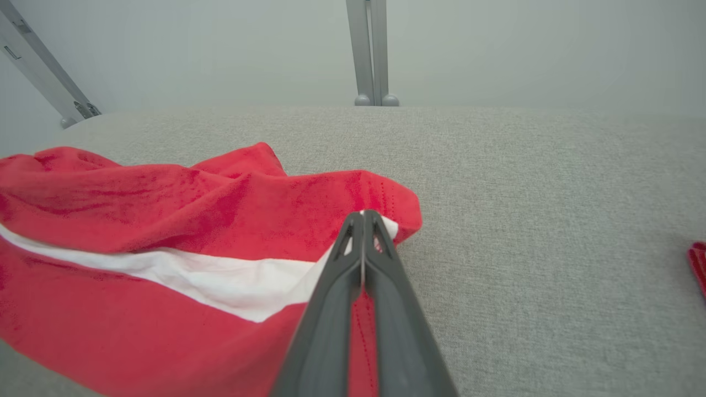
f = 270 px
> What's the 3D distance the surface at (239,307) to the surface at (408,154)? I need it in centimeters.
19.9 cm
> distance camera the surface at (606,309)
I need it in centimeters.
15.6 cm
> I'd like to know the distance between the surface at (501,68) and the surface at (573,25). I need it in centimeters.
12.9 cm
